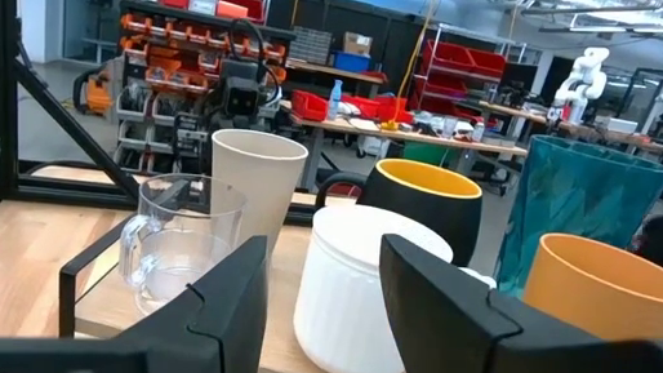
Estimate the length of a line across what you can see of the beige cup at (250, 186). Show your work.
Real size ≈ 6.5 cm
Edges: (213, 174), (289, 199)
Size in the image = sqrt((289 - 213)^2 + (199 - 174)^2) = 80 px
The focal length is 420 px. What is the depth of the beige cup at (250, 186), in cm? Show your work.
Depth = focal length * real size / size in the image = 420 * 6.5 / 80 = 34.1 cm
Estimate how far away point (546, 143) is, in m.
0.30
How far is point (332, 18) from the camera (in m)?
4.50
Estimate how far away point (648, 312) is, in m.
0.21
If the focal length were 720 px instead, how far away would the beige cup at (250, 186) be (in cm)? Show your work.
Depth = focal length * real size / size in the image = 720 * 6.5 / 80 = 58.5 cm
